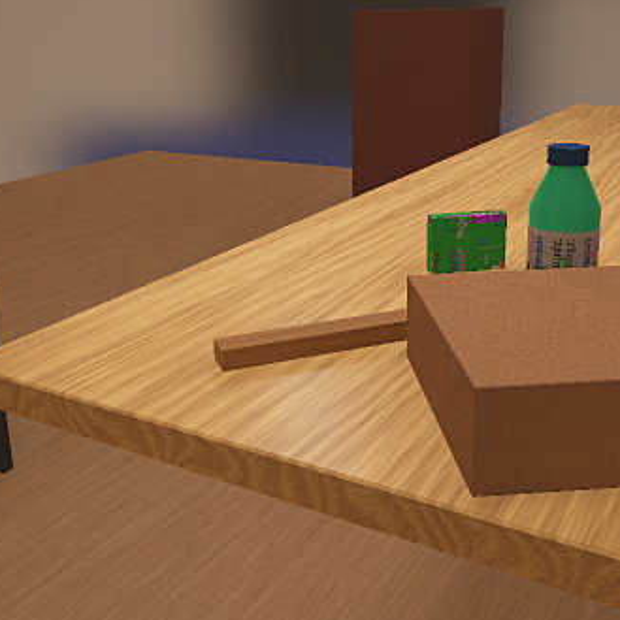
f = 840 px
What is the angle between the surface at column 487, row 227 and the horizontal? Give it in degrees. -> around 90°
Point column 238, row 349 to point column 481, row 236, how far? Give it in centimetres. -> around 31.0 centimeters
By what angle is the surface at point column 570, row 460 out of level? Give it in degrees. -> around 90°
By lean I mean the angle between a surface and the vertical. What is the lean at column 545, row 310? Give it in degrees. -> around 90°
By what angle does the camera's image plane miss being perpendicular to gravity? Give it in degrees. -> around 70°
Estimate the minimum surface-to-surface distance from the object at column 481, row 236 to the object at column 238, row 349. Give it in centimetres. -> around 12.9 centimeters
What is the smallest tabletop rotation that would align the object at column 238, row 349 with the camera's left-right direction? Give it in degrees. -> around 20°
